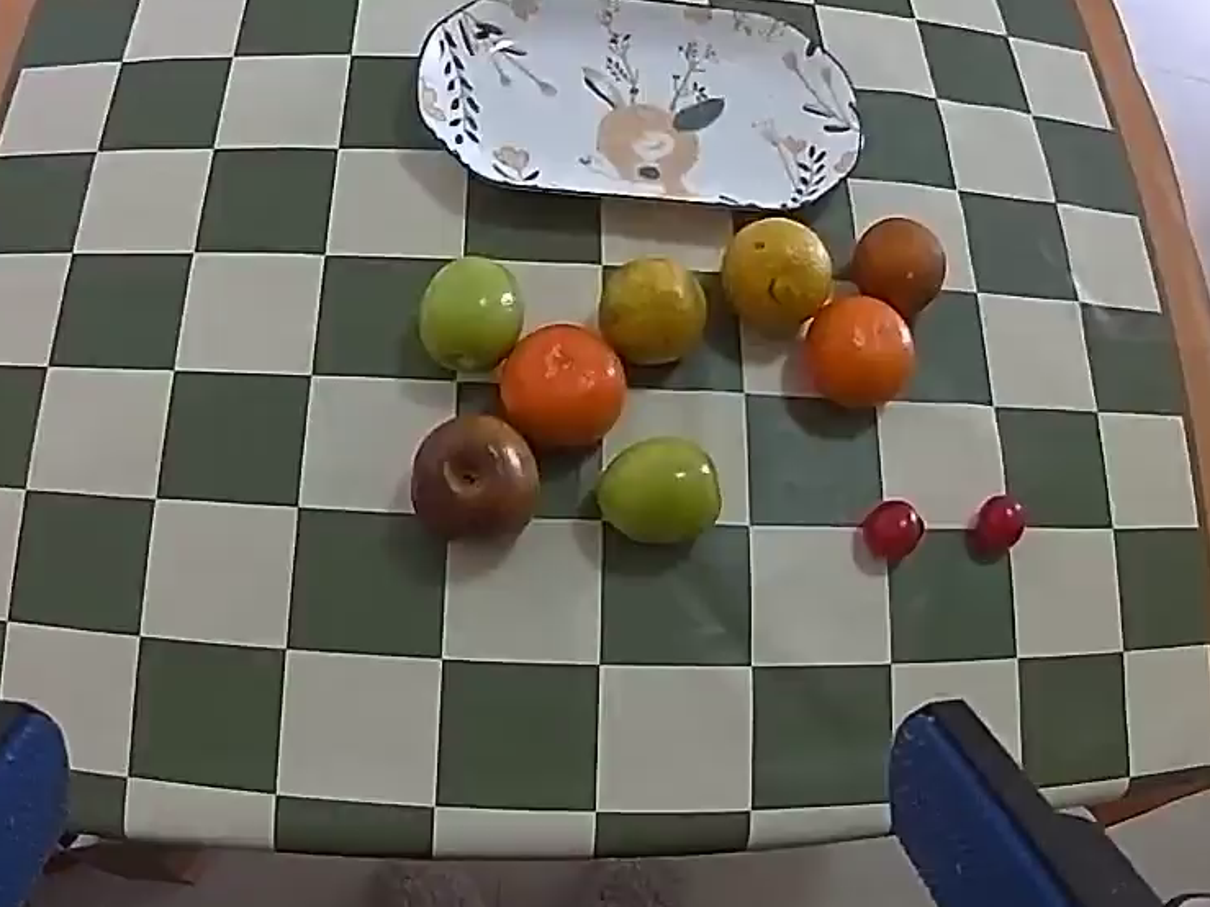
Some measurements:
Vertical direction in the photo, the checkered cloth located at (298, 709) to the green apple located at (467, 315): up.
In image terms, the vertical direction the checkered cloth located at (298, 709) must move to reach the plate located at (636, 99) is up.
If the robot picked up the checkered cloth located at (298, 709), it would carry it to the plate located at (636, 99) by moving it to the right in the frame.
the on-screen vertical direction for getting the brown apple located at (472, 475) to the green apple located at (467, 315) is up
